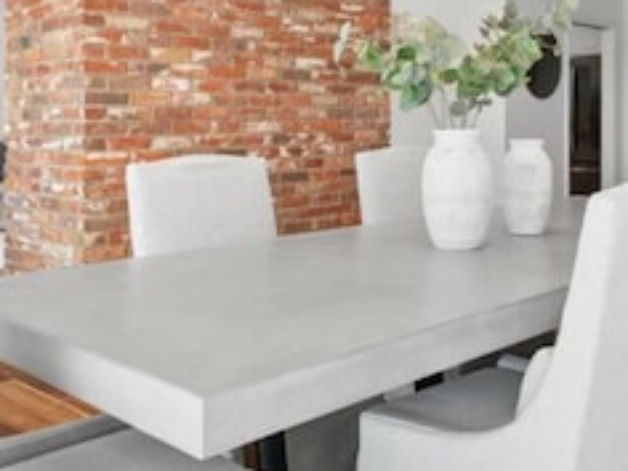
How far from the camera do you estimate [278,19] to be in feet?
13.4

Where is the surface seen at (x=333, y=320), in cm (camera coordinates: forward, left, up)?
(137, -4, -14)

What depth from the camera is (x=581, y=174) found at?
6738mm

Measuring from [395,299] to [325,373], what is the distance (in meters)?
0.39

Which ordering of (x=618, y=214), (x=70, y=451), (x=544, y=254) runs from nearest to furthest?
(x=618, y=214) < (x=70, y=451) < (x=544, y=254)

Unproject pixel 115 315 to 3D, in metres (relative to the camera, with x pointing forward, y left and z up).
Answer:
(1.49, 0.32, -0.13)

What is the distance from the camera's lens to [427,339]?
50.5 inches

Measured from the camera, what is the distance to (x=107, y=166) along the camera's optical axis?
360 centimetres

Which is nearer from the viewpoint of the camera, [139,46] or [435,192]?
[435,192]

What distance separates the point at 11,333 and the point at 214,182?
1.11 meters

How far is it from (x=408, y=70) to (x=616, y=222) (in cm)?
95

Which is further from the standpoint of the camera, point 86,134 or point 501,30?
point 86,134

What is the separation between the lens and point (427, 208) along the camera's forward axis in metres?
2.07

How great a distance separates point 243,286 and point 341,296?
0.25 m

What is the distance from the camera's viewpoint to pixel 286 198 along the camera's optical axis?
4227mm

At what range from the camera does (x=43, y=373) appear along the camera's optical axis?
1396 millimetres

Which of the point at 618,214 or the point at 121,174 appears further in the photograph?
the point at 121,174

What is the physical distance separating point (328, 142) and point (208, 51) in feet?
2.76

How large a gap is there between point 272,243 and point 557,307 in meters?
0.97

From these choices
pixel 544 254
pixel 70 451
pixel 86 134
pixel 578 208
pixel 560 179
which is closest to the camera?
pixel 70 451

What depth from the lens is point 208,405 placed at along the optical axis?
40.6 inches

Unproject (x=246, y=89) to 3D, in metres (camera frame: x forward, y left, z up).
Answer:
(4.01, 0.31, 0.72)

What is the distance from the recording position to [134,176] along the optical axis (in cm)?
235
